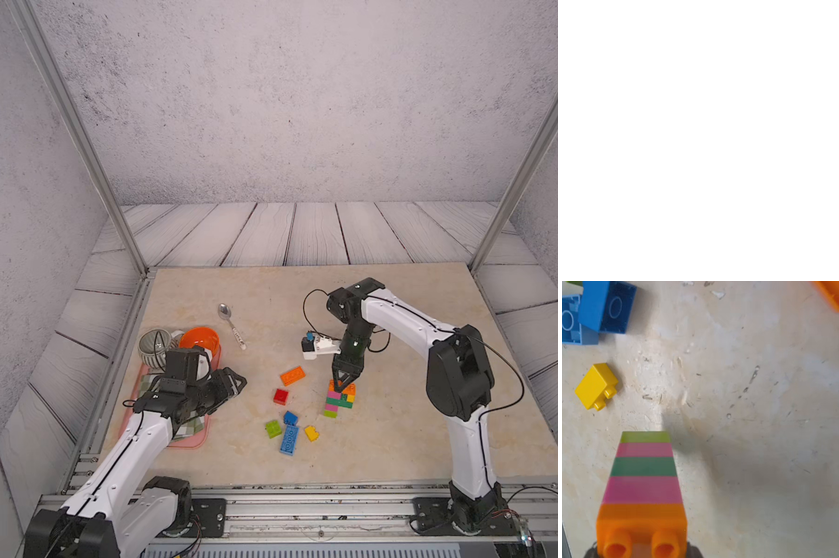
The spot at 807,366 has a depth from the camera of 15 cm.
The camera is separated from the stacked tower at 642,485 by 10 cm.
From where the picture was taken, the orange top brick at 642,523 is about 8 cm away.
The scene depth at the spot at 838,345 is 14 cm.
The spot at 779,546 is at a depth of 18 cm.
Of the spot at 579,361 and the spot at 835,487, the one with the larger depth is the spot at 579,361.
The distance from the camera to the spot at 712,548 is 20 cm.
The camera is separated from the spot at 792,514 by 17 cm.
